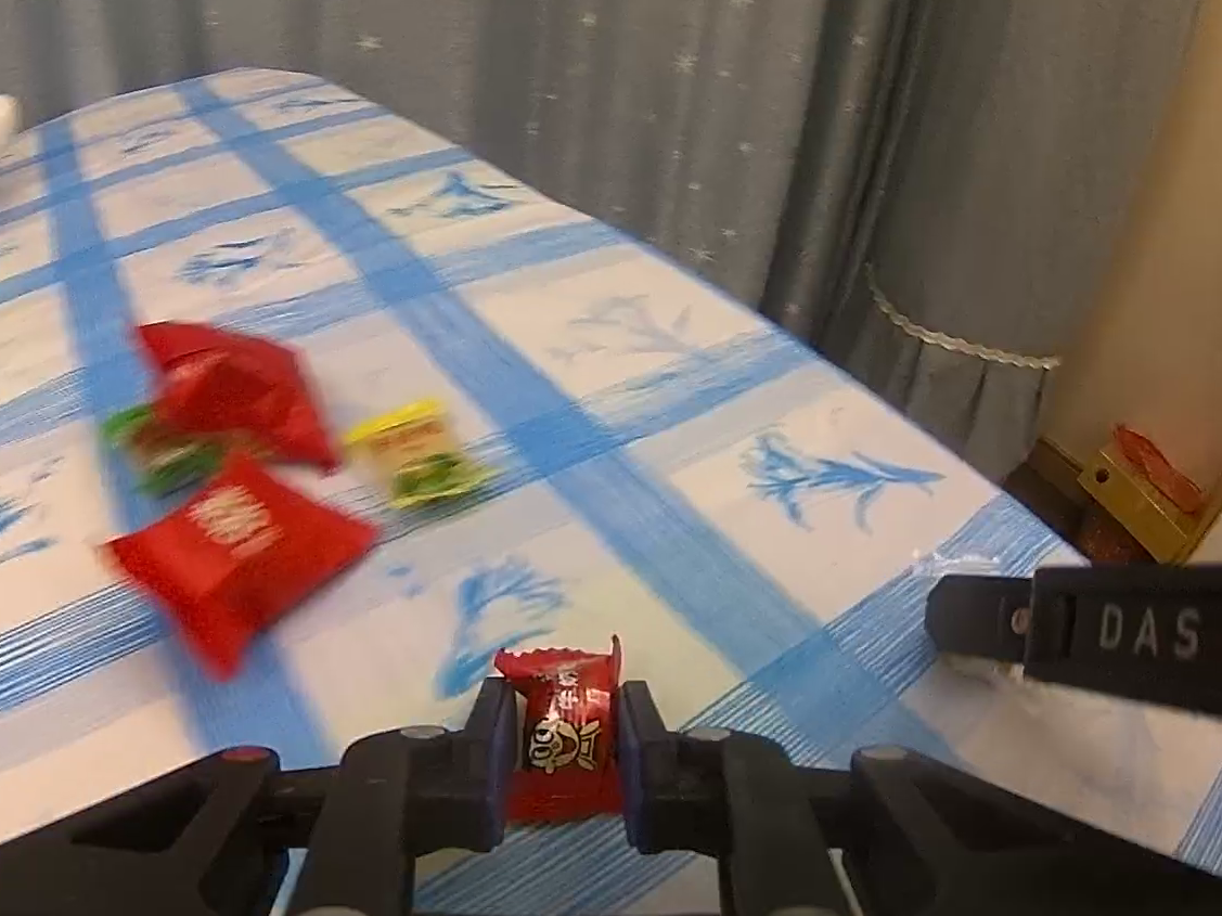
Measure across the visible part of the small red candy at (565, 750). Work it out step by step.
Physical size ≈ 3.3 cm
Edge pixels: (556, 648), (572, 820)
Apparent size = √((572 - 556)² + (820 - 648)²) = 173 px
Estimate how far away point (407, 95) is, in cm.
73.2
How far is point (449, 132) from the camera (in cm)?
77.3
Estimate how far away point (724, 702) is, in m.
0.181
